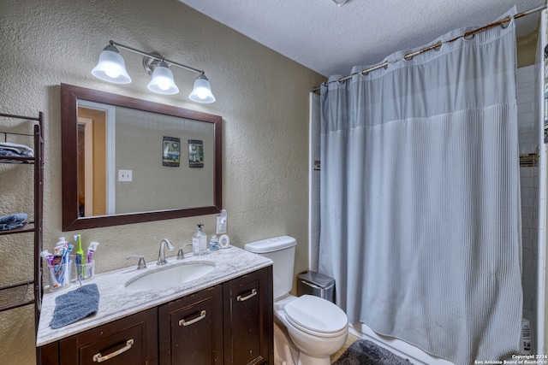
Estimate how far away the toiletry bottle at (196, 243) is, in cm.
145.0
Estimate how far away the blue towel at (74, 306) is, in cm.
87.1
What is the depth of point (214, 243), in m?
1.530
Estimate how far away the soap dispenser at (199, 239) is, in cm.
147.5
